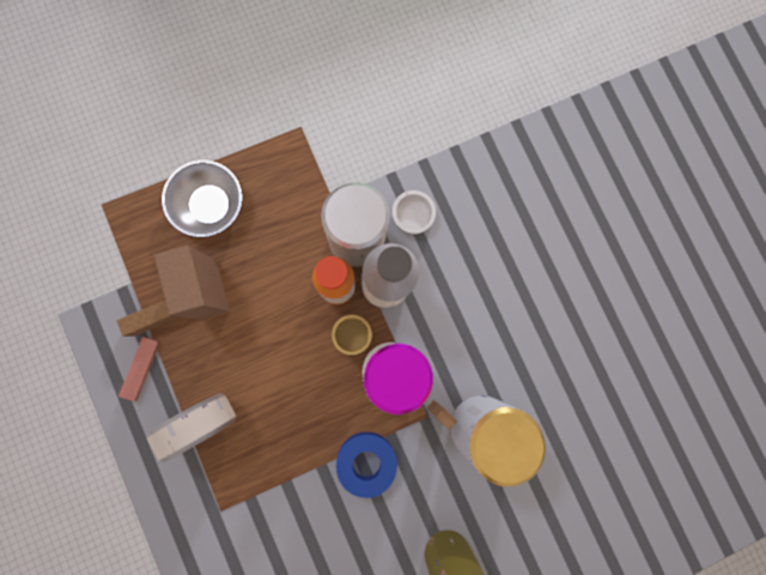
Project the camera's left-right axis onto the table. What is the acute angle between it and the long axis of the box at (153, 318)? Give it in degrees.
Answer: 24°
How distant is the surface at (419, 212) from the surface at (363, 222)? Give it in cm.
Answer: 14.6 cm
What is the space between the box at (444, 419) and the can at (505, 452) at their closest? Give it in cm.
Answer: 0.9 cm
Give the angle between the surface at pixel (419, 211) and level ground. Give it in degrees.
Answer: 1°
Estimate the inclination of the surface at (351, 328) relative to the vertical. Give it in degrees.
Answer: 89°
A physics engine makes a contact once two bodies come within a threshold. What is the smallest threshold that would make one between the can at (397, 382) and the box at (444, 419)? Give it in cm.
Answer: 2.7 cm
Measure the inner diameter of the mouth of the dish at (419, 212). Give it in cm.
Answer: 4.3 cm
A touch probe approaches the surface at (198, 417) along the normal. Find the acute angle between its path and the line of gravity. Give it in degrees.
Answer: 31°
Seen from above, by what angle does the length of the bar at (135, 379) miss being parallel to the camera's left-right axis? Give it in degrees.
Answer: 71°
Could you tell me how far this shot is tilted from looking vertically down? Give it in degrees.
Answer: 7°
